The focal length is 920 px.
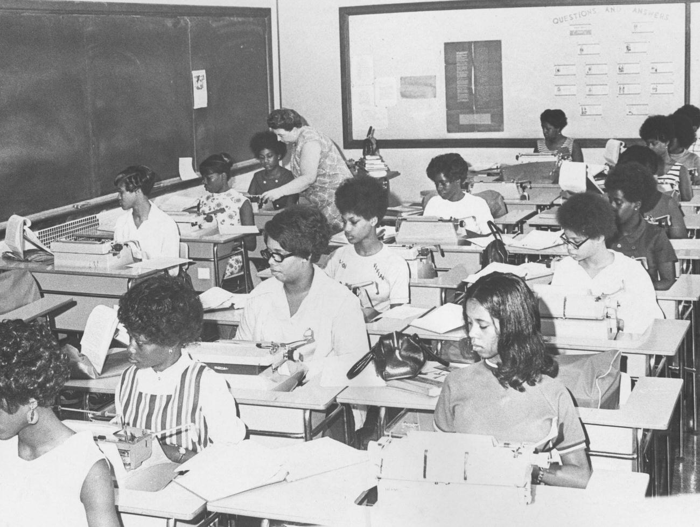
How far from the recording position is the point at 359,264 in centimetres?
440

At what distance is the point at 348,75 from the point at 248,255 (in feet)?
11.0

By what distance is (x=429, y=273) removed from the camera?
4742 millimetres

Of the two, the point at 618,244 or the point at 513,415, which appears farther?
the point at 618,244

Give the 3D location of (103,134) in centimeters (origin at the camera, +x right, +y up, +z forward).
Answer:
(-168, 88, 628)

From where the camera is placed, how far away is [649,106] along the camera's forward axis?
321 inches

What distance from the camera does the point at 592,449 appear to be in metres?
2.79

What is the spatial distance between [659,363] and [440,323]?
90 cm

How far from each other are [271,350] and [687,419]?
87.7 inches

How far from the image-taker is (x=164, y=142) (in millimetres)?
6996

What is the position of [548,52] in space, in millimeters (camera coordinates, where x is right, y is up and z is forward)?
(1801, 1916, 8336)

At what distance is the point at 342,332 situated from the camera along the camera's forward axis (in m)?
3.47

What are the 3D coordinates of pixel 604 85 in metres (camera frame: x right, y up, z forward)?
(2.28, 1.59, 8.23)

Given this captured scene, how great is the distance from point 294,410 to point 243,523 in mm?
418

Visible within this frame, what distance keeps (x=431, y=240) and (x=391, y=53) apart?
3958 mm

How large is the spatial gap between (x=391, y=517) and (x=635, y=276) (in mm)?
2058

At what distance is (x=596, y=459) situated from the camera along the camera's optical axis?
280 centimetres

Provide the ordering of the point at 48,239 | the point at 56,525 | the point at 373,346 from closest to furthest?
the point at 56,525
the point at 373,346
the point at 48,239

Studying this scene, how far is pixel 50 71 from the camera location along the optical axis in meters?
5.75

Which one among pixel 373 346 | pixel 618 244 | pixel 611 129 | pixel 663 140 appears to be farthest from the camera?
pixel 611 129

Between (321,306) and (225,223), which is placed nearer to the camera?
(321,306)

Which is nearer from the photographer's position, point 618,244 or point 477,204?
point 618,244

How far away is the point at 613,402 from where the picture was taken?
2.88 meters
